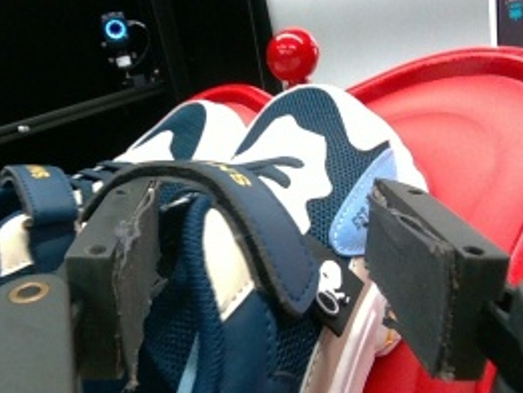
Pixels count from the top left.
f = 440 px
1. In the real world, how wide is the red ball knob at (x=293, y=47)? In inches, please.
1.2 in
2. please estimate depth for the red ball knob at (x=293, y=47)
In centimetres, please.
25.6 cm
